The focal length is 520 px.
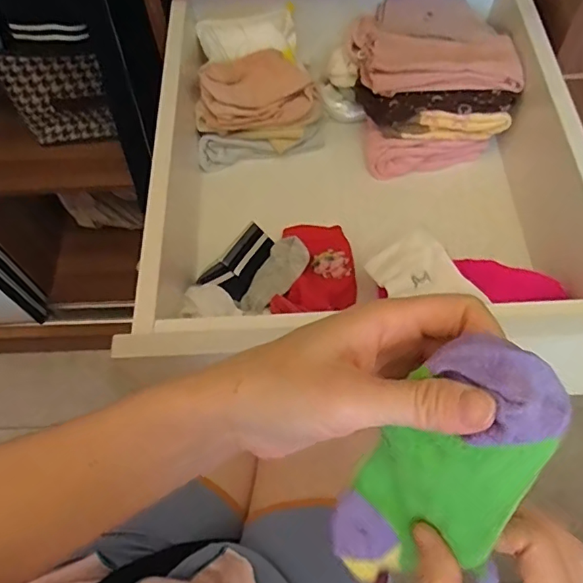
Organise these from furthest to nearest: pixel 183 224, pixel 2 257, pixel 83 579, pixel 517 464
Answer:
pixel 2 257, pixel 183 224, pixel 83 579, pixel 517 464

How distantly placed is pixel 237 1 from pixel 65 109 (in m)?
0.41

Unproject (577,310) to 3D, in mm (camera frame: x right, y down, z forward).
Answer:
(218, 14, 395)

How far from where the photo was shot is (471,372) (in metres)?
0.20

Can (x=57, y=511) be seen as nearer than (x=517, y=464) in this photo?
No

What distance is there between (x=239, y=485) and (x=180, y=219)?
1.034 feet

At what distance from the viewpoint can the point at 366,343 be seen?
221mm

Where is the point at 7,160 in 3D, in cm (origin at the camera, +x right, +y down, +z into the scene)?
(-50.9, -23.4, 92.7)

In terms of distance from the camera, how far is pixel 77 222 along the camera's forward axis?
1247 mm

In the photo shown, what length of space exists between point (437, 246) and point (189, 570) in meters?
0.35

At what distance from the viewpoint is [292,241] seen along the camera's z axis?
0.53 metres

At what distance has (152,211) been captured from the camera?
0.45 meters

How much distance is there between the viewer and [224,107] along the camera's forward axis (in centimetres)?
60.1

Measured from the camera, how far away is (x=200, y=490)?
0.50 meters

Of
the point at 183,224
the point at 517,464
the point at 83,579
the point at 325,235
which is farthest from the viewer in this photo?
the point at 183,224

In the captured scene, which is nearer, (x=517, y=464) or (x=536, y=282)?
(x=517, y=464)

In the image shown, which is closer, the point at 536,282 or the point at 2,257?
the point at 536,282

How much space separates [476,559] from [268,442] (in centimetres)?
11.6

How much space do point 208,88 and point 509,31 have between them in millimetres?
354

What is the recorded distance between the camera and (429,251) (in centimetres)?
46.3

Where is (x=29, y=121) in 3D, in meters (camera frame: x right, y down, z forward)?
(-0.452, -0.294, 0.893)

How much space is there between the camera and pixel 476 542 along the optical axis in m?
0.24

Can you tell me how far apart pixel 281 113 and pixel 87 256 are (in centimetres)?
88.4
